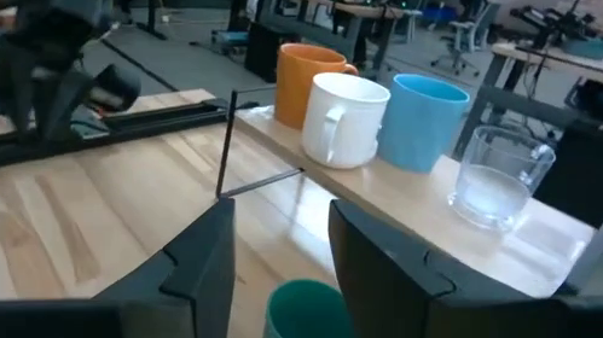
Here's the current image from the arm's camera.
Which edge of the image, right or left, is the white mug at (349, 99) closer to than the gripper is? right
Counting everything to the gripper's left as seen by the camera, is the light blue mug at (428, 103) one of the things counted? no
